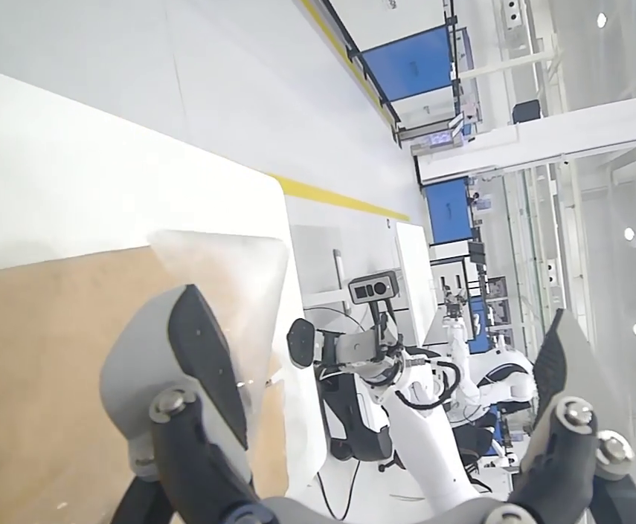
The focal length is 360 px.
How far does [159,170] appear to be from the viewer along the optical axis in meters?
0.490

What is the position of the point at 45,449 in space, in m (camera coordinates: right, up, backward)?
(-0.115, -0.079, -0.157)

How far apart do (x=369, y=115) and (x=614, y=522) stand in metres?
4.662

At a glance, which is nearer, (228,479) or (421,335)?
(228,479)

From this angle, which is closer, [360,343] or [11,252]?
[11,252]

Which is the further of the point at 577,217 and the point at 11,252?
the point at 577,217

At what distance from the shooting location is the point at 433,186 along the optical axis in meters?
6.363

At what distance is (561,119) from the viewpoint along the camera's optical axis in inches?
200.52

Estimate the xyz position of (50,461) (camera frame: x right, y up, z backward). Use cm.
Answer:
(-11.4, -8.4, -15.7)

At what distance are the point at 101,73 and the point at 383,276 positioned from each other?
1187 mm

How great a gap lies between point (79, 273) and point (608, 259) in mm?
7063

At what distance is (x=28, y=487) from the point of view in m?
0.147

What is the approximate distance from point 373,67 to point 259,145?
289.0 centimetres

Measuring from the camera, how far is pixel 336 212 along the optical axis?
2850 millimetres

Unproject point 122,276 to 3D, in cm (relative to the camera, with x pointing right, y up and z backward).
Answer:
(-11.1, -0.9, -22.1)

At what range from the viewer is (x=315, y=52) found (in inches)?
117.41

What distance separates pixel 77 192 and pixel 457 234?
6446 mm

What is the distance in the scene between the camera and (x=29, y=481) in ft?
0.486

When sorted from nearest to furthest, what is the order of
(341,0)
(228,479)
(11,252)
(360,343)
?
(228,479) → (11,252) → (360,343) → (341,0)

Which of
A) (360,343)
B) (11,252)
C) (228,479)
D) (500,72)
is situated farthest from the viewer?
(500,72)

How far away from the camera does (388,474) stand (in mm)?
2884

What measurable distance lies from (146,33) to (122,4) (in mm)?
103

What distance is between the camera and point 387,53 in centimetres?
391.7
